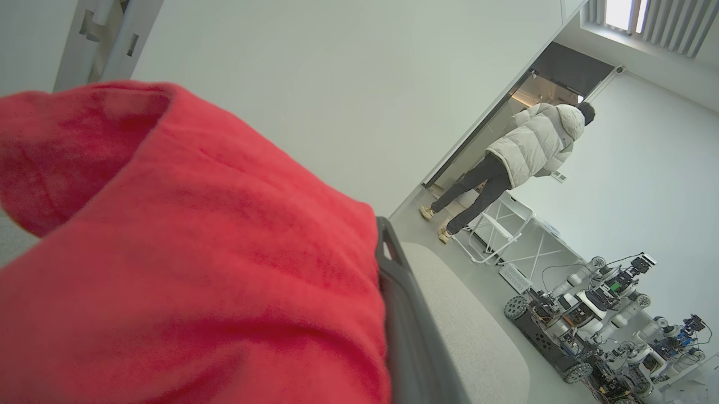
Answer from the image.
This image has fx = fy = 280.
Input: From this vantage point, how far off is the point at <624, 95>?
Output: 285.5 cm.
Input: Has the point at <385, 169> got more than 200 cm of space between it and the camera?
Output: No.
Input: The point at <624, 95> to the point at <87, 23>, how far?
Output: 422.6 cm.
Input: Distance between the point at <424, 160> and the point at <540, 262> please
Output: 252.7 cm.
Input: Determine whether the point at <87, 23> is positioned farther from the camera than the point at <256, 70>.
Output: No.
